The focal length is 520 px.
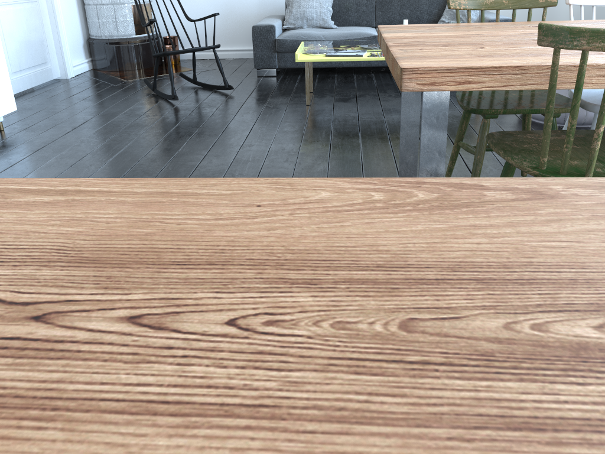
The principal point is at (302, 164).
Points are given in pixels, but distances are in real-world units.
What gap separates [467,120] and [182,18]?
449 cm

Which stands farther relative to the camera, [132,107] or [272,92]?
[272,92]

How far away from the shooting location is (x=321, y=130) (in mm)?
3270

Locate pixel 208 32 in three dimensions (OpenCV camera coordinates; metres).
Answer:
(-1.08, -1.53, 6.01)

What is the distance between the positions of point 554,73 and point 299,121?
235 cm

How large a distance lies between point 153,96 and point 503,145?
3392 millimetres

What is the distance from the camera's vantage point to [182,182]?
0.21 meters

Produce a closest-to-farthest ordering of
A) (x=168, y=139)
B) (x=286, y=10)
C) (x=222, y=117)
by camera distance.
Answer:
(x=168, y=139)
(x=222, y=117)
(x=286, y=10)

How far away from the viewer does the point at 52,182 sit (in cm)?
21

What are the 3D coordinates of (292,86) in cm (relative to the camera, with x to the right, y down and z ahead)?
(-9, -68, 453)

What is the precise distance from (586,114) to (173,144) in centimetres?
247

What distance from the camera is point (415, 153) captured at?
2.27m

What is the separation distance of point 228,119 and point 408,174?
165 cm

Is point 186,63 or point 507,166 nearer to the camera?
point 507,166

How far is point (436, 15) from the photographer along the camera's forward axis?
5.32 metres

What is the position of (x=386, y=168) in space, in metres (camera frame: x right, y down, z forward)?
(0.42, 0.02, 2.63)

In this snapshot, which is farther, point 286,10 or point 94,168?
point 286,10

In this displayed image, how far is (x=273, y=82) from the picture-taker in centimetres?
472

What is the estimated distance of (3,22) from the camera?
4.34m

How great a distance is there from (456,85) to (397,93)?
2.89 meters

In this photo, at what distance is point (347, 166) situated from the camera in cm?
266

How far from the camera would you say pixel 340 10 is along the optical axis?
539 cm

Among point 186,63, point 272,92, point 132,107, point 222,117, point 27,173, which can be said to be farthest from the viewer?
point 186,63
